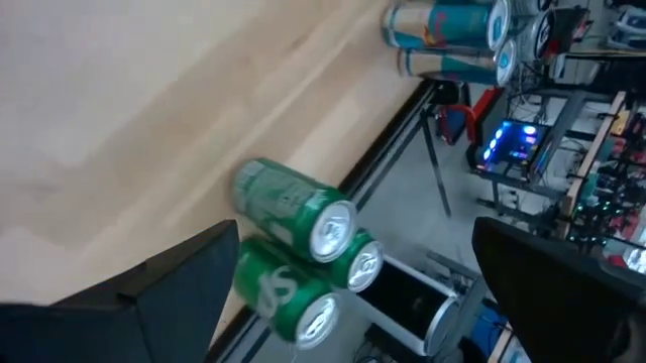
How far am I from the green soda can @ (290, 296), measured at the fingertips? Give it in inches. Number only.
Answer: 8.1
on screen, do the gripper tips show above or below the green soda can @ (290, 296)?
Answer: above
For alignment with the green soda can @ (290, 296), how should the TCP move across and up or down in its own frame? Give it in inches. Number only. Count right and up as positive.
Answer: [-1.5, -5.6]
